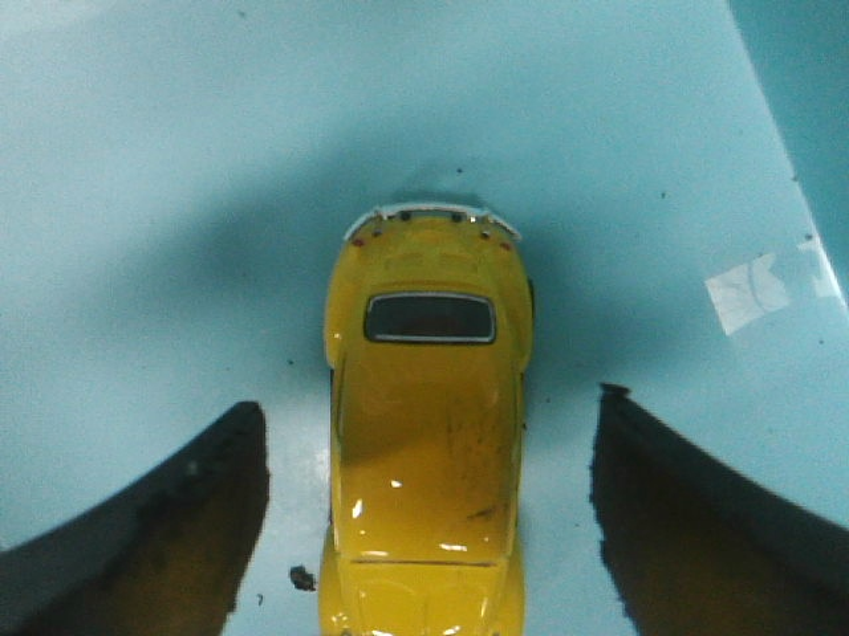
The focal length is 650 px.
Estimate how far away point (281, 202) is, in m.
0.155
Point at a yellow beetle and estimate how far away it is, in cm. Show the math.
Location: (429, 321)
Edge pixels: (331, 418), (522, 422)
Size in the image = √((522 - 331)² + (422 - 418)²) = 191 px
True size ≈ 3.6 cm
Depth = focal length · true size / size in the image = 650 · 3.6 / 191 = 12.3 cm
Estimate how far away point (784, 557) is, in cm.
6.7
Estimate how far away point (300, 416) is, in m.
0.162
